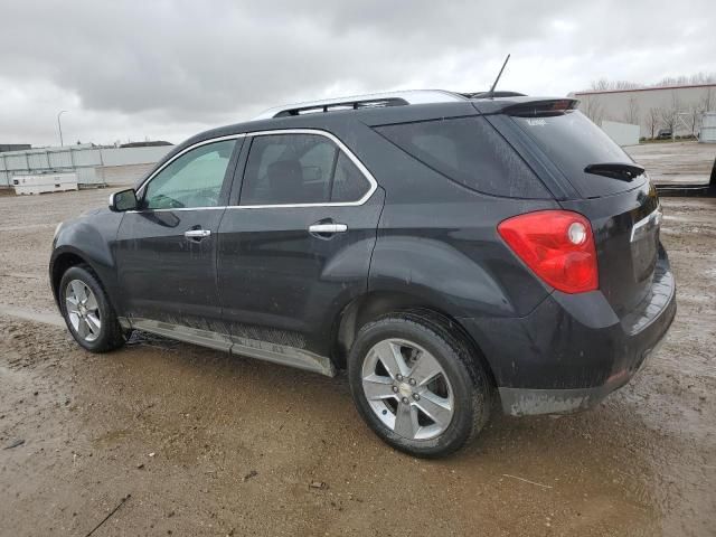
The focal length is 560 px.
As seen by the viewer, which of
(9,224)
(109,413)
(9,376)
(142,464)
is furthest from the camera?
(9,224)

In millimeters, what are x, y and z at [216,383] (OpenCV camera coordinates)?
(-1014, 821, 3998)

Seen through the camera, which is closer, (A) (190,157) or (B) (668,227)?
(A) (190,157)

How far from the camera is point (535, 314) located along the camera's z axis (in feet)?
8.04

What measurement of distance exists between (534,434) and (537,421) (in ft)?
0.50

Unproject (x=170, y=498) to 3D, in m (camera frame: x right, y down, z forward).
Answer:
(-0.91, 1.12, 2.72)

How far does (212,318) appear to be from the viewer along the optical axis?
3686mm

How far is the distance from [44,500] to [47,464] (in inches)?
14.1

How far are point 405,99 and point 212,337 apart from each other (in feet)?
6.57

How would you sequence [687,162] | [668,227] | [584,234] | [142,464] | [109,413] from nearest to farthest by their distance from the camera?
[584,234]
[142,464]
[109,413]
[668,227]
[687,162]

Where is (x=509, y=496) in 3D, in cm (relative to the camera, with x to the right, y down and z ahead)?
(71, 107, 263)

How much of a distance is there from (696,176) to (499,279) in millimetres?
18577

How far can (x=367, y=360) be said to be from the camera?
298 cm

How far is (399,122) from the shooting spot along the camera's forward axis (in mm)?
2904

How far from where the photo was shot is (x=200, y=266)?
11.9ft

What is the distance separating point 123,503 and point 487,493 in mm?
1749

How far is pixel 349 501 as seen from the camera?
2648 mm

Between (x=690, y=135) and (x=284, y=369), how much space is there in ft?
257

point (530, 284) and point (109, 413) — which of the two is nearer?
point (530, 284)

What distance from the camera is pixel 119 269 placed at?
13.8 ft

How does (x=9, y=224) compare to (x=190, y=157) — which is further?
(x=9, y=224)

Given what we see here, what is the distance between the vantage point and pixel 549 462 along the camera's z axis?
288 centimetres

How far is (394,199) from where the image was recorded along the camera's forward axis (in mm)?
2820
